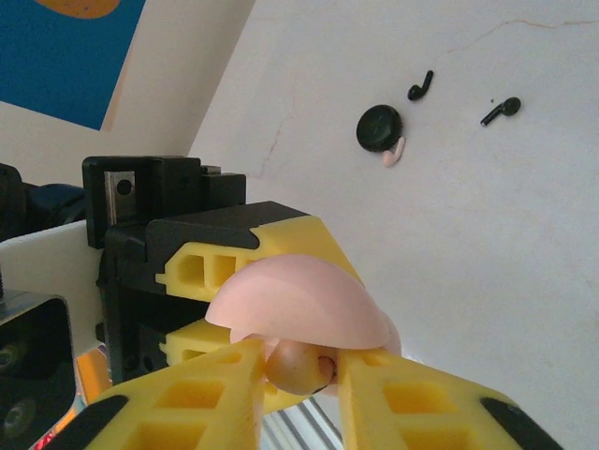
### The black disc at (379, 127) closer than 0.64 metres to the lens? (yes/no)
Yes.

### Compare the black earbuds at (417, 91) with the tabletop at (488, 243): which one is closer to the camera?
tabletop

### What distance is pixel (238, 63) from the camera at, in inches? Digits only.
23.2

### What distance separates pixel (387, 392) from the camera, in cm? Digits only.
6.9

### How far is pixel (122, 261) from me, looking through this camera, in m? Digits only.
0.133

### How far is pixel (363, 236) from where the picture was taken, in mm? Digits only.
388

